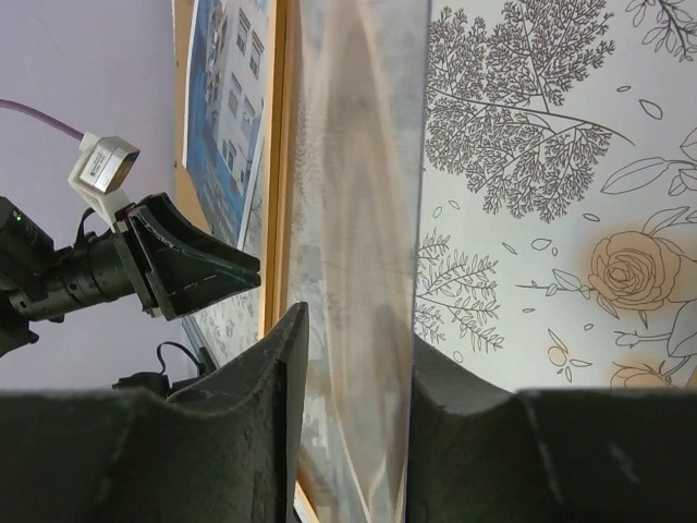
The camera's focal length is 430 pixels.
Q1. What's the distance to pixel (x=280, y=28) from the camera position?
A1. around 0.312 metres

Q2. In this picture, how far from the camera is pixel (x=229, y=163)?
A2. around 0.509 metres

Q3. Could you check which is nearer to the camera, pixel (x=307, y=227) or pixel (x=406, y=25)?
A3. pixel (x=406, y=25)

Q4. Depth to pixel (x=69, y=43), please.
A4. around 0.703 metres

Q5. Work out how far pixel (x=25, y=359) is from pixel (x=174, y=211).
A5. around 0.658 metres

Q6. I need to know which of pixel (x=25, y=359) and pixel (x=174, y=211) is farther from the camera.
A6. pixel (x=25, y=359)

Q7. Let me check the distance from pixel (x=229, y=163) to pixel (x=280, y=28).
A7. around 0.224 metres

